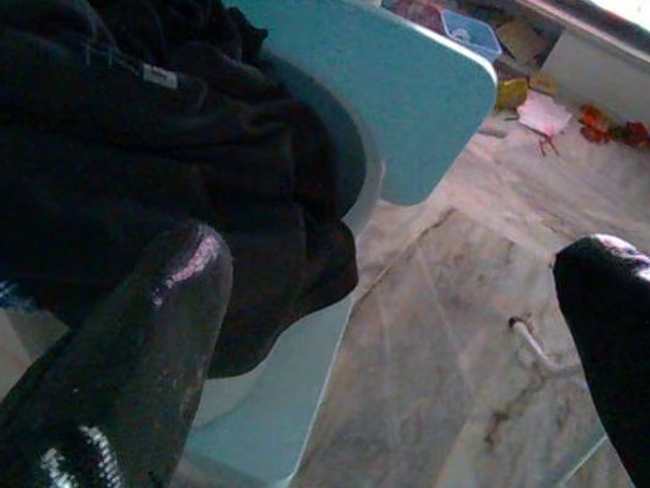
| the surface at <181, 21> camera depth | 33.7 cm |
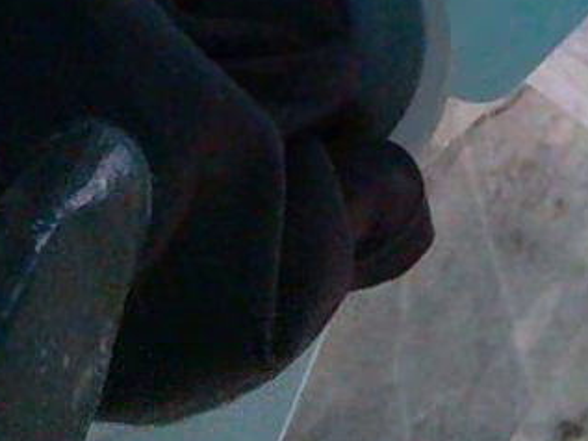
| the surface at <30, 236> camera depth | 7.2 cm |
